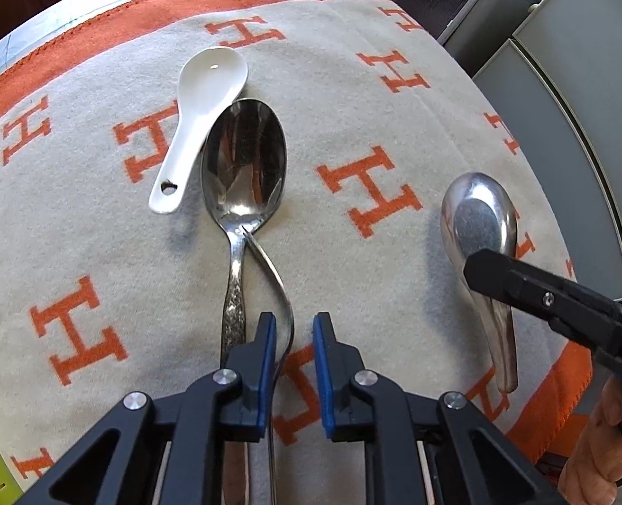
<question>From this vantage point, how far off is point [187, 108], in metres?</question>
<answer>around 0.134 metres</answer>
<question>From this vantage point, how far off is the thin fork @ [286, 302], in metres?</question>
<answer>around 0.133 metres</answer>
<question>From this vantage point, how far off is the large steel spoon @ [244, 165], in metres?</question>
<answer>around 0.124 metres</answer>
<question>From this vantage point, how far off is the white ceramic spoon @ [201, 113], in metres?</question>
<answer>around 0.137 metres</answer>
